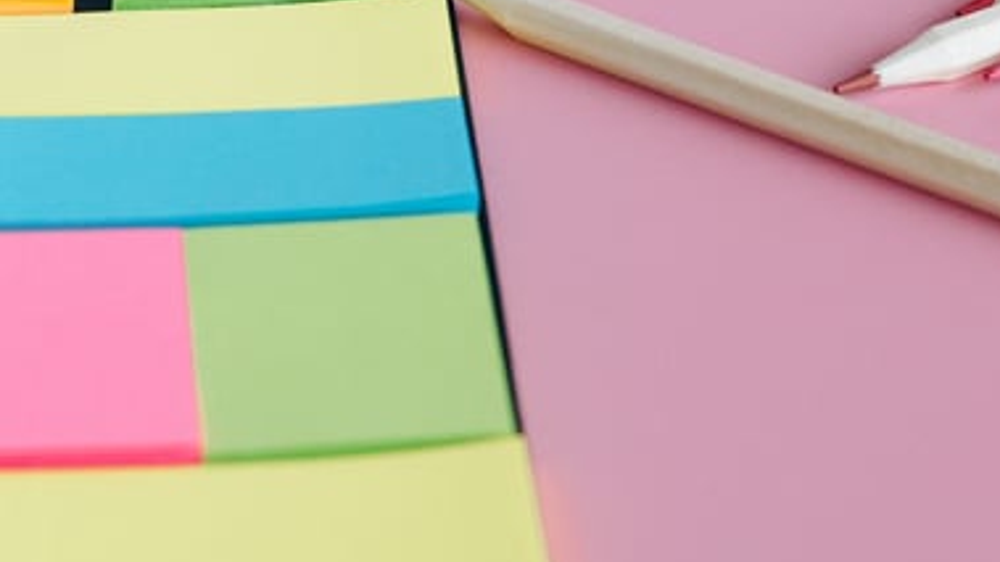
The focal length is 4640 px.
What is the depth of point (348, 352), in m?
0.716
